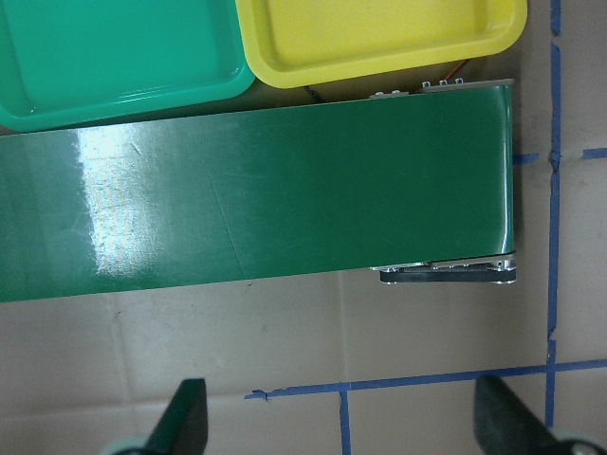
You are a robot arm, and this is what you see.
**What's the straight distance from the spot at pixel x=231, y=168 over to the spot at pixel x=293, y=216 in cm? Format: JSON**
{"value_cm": 6.8}

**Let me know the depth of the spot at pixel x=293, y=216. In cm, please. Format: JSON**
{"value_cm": 38.9}

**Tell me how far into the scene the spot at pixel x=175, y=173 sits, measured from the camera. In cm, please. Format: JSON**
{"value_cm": 38.1}

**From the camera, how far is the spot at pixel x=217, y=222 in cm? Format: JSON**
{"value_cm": 38.9}

